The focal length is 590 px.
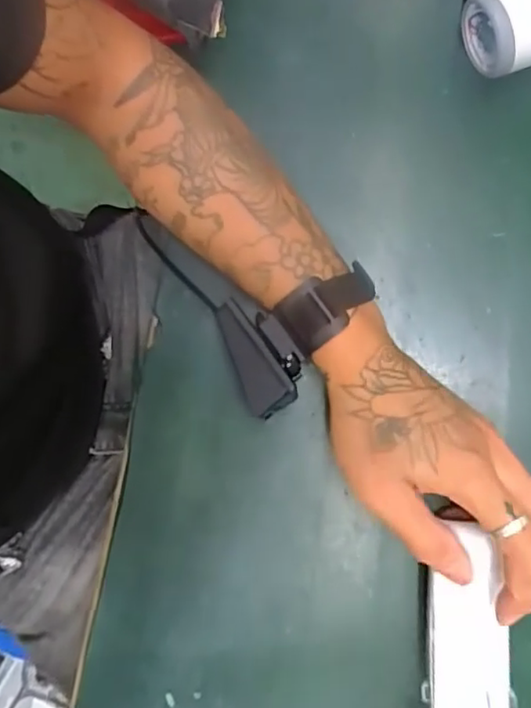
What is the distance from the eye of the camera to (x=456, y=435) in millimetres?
313

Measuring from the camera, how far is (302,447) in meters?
0.394

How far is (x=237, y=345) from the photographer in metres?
0.367

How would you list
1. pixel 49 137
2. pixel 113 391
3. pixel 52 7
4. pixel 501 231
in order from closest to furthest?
pixel 52 7
pixel 501 231
pixel 113 391
pixel 49 137

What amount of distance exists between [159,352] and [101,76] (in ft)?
0.576

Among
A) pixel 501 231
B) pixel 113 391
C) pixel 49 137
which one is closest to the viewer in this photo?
pixel 501 231

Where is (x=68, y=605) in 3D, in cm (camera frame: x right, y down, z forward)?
(-15.6, 19.4, 55.2)

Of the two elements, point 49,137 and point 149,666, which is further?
point 49,137

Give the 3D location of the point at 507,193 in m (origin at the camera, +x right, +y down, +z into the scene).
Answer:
(0.172, -0.115, 0.387)

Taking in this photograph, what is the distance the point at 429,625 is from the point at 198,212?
263 mm

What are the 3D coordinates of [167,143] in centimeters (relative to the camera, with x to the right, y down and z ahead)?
(-5.7, -12.7, 33.6)

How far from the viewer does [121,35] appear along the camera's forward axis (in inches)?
12.70

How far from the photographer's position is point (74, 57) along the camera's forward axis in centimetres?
30.4

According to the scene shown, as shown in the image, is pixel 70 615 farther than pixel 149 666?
Yes

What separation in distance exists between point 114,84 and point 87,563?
0.395 meters

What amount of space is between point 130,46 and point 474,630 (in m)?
0.377

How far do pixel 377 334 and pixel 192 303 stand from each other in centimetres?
13.1

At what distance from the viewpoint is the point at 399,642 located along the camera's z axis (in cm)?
38.6

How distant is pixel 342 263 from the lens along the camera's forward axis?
35.5 centimetres

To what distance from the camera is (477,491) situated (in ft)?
0.986

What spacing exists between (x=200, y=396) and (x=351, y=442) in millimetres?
111

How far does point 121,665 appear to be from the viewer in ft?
1.314

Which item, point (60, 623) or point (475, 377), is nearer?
point (475, 377)
